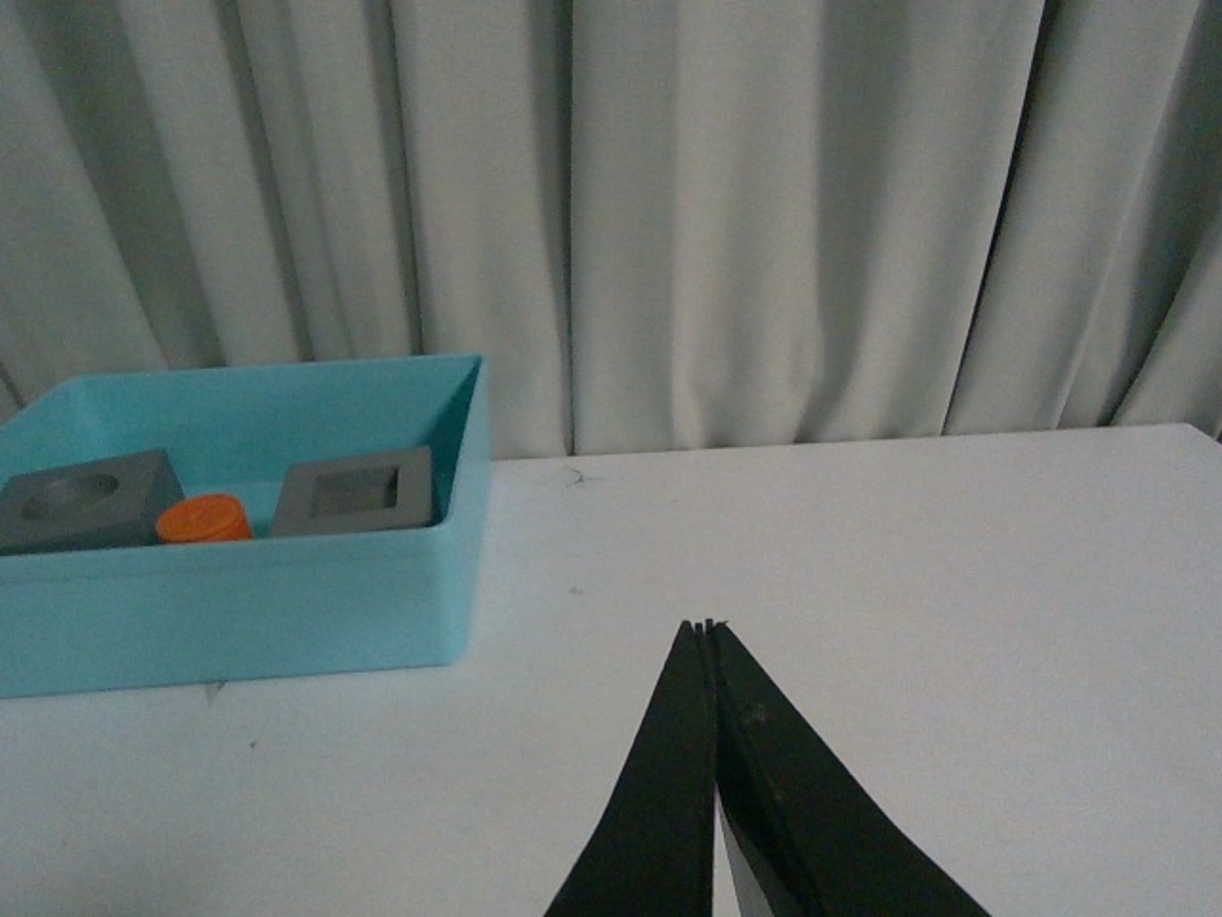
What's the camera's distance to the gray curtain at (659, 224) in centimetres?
It's about 53.4 cm away.
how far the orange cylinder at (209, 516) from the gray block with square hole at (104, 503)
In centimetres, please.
They're about 7.0 cm apart.
